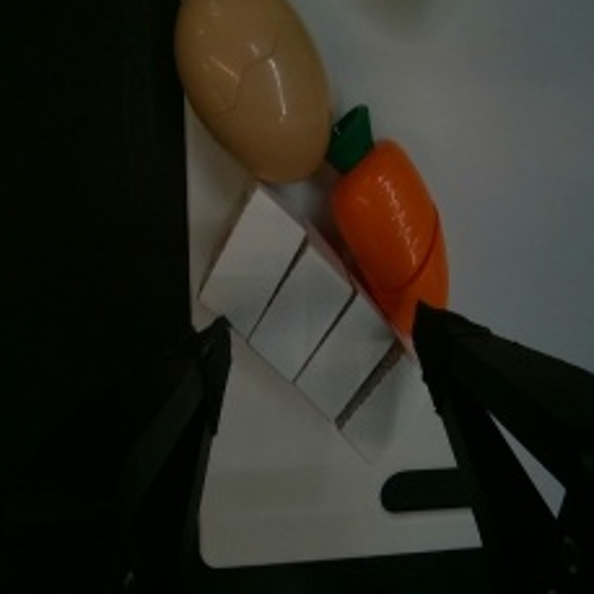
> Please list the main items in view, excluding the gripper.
Toy egg, toy carrot, sliced white block, white board
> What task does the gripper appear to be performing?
Possibly grasping the sliced white block
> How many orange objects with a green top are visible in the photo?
There is one orange object with a green top.
> Is the spot at (548,141) nearer the camera than the spot at (556,416), or is it the reverse?
spot at (556,416)
> Is the spot at (431,167) out past 40 centimeters from the camera?
No.
> Quick one: depth of the spot at (182,175) in cm? Leave out the unit.
15.9
> From this vantage point, how far off is the white board at (284,483) in cm? Leave out the unit.
19.8
